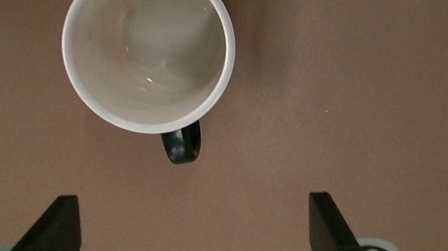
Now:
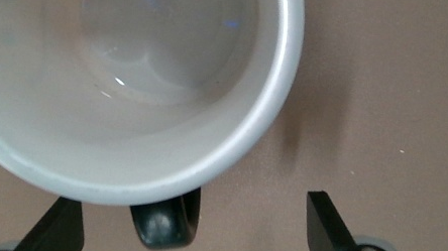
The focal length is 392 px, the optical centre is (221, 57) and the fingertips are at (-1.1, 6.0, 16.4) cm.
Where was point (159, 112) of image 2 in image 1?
[173, 95]
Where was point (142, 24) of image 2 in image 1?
[159, 44]
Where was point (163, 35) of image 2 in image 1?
[173, 49]
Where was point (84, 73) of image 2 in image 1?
[128, 75]
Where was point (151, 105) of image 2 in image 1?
[168, 92]
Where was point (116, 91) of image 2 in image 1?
[147, 85]
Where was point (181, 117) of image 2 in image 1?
[186, 96]
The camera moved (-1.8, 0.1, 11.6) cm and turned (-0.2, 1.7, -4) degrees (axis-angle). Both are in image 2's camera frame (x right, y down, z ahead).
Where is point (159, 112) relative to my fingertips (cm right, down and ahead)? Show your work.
Match in image 1: (173, 95)
Lens distortion: small
With the camera's turn undone = (173, 95) rotated by (0.2, -1.7, 4) degrees = (159, 90)
Shift in y = 90 - 112 = -22 px
Pixels from centre = 90 - 57 = 33 px
Depth = (focal length · move down - pixels from centre · move ahead) / shift = (392 · 0.1 - 33 · 11.6) / (-22) = (39.2 - 382.8) / (-22) = -343.6 / (-22) = 15.6 cm
Right of the camera = (x - centre x) · depth / focal length = (159 - 221) · 15.6 / 392 = -2.5 cm
Down from the camera = (y - centre y) · depth / focal length = (112 - 57) · 15.6 / 392 = 2.2 cm
Offset = (right, down, depth) - fingertips = (-2.5, 2.2, 15.6) - (-1.1, 6.0, 16.4) = (-1.4, -3.8, -0.8) cm
Between the fingers? no
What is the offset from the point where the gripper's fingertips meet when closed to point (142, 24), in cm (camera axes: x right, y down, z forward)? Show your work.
Match in image 1: (159, 44)
Lens distortion: small
With the camera's turn undone = (159, 44) rotated by (0.2, -1.7, 4) degrees = (148, 38)
Shift in y = 38 - 24 = 14 px
Pixels from centre = 38 - 57 = -19 px
Depth = (focal length · move down - pixels from centre · move ahead) / shift = (392 · 0.1 - (-19) · 11.6) / 14 = (39.2 - (-220.4)) / 14 = 259.6 / 14 = 18.5 cm
Right of the camera = (x - centre x) · depth / focal length = (142 - 221) · 18.5 / 392 = -3.7 cm
Down from the camera = (y - centre y) · depth / focal length = (24 - 57) · 18.5 / 392 = -1.6 cm
Offset = (right, down, depth) - fingertips = (-3.7, -1.6, 18.5) - (-1.1, 6.0, 16.4) = (-2.6, -7.6, 2.1) cm
Between the fingers? no
